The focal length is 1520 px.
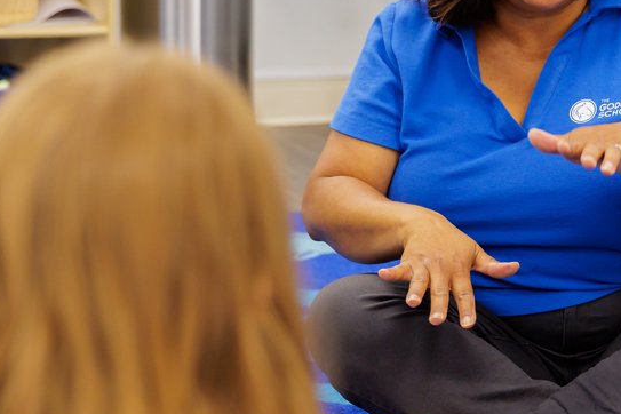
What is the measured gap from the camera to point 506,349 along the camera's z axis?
1662 mm

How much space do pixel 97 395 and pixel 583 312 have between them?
1126 millimetres

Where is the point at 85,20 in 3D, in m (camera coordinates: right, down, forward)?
(-0.48, -0.40, 3.29)

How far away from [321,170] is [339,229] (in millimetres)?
100

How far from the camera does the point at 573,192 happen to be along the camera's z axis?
163 centimetres

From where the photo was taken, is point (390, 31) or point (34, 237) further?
point (390, 31)

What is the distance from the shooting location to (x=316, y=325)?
169 centimetres

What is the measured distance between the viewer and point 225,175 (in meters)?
0.59

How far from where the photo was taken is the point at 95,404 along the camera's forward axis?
589mm

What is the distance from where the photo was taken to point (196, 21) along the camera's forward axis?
3.52 metres

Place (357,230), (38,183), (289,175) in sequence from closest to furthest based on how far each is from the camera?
(38,183), (357,230), (289,175)

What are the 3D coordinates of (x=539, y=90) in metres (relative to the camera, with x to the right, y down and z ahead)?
(0.25, -0.13, 1.67)

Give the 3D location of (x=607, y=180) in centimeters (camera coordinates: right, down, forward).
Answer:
(32, -3, 163)

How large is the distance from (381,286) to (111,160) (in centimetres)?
110

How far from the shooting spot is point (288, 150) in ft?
11.2

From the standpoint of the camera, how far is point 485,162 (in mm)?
1663

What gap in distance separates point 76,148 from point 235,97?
0.07 metres

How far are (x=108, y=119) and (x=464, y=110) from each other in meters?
1.14

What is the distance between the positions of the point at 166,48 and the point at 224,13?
2914 millimetres

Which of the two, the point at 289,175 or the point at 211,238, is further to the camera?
the point at 289,175

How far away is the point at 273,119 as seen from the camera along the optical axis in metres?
3.80

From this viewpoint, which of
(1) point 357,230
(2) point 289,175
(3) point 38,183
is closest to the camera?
(3) point 38,183
